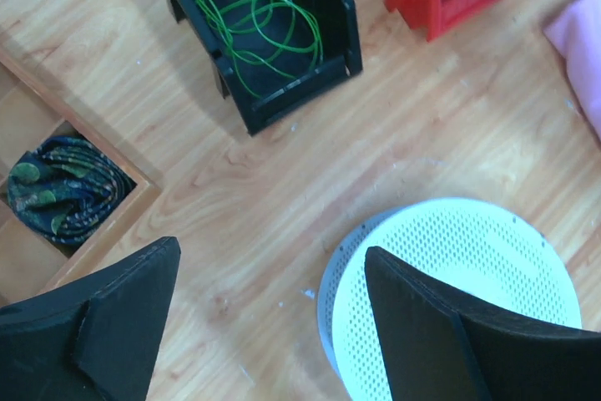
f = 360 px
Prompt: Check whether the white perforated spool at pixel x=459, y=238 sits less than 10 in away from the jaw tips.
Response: Yes.

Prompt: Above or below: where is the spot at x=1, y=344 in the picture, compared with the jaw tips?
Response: The spot at x=1, y=344 appears below the jaw tips in the picture.

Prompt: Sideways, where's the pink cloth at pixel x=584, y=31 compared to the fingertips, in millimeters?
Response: 291 mm to the right or so.

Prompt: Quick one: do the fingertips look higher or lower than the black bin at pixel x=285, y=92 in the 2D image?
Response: The fingertips are lower in the 2D image.

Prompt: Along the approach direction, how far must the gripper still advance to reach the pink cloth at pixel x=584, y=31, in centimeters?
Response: 26.6 cm more.

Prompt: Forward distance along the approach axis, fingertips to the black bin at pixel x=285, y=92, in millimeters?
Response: Something like 190 mm.

